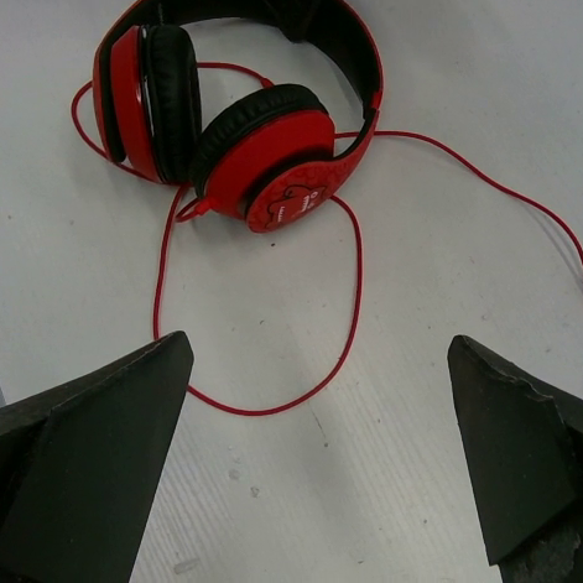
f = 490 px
Which way is the ear cup near 170,57 from the fingertips, left or right, and how far? Answer: left 8.5 centimeters
Forward gap along the gripper's pointing direction between gripper tips and the ear cup near 170,57? Answer: approximately 17.6 centimeters
